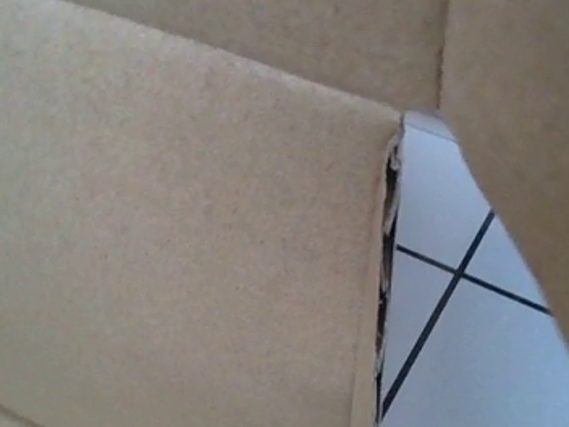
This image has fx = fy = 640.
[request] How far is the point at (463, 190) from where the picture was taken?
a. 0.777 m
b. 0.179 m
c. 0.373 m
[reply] c
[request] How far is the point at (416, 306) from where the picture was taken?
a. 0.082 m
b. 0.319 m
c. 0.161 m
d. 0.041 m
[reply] b
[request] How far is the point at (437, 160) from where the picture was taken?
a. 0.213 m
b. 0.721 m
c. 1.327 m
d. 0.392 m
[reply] d
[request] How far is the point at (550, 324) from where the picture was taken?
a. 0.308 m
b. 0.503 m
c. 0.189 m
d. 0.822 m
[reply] a
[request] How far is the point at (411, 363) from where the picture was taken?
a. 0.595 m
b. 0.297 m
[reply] b
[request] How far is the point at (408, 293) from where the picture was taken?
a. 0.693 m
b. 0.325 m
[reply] b
